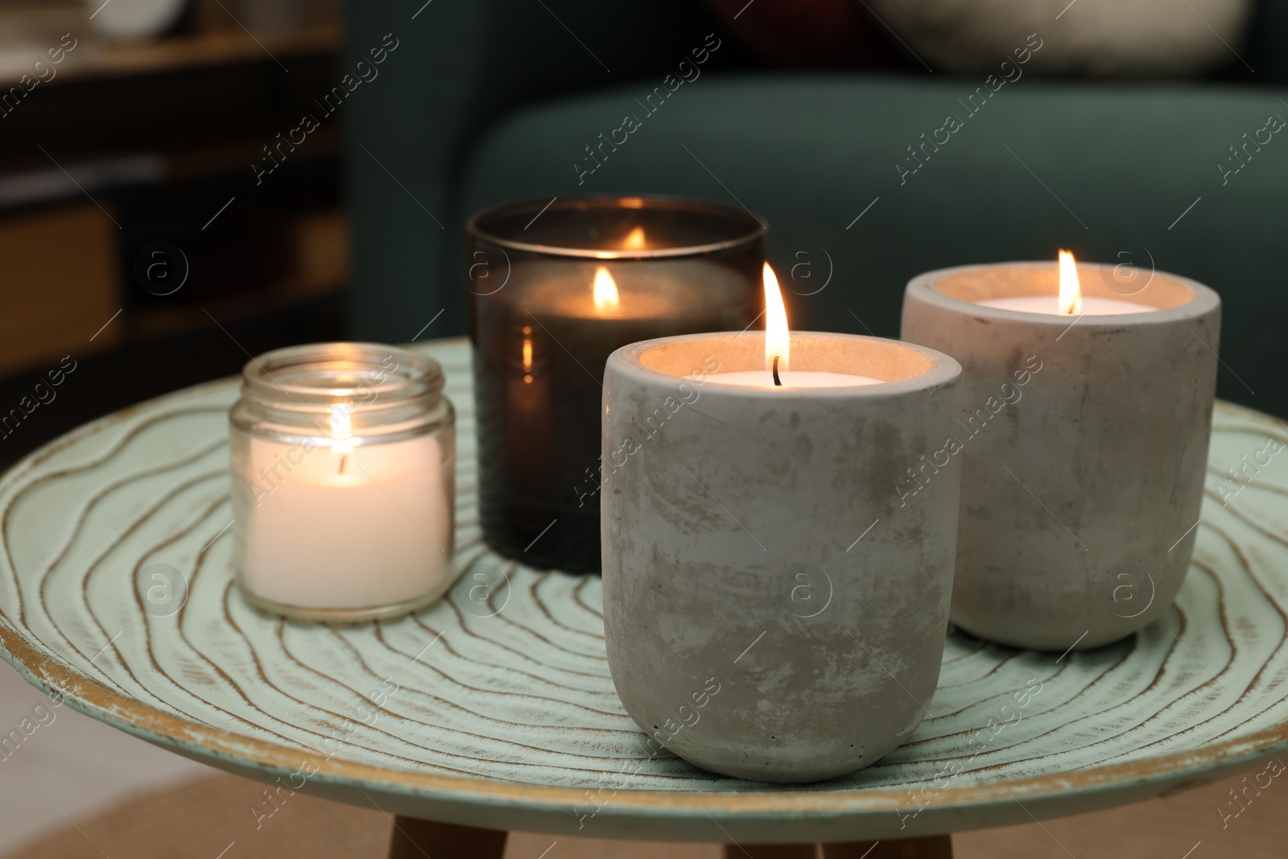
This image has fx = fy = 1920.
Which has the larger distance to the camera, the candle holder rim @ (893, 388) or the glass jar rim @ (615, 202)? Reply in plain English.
The glass jar rim is further away.
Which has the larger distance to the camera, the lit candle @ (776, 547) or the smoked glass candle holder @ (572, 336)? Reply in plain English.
The smoked glass candle holder is further away.
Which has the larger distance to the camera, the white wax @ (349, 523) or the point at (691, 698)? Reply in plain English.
The white wax @ (349, 523) is further away.
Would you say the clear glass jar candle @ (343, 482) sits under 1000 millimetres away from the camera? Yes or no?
Yes.
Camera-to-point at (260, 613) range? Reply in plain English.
Its depth is about 520 millimetres.
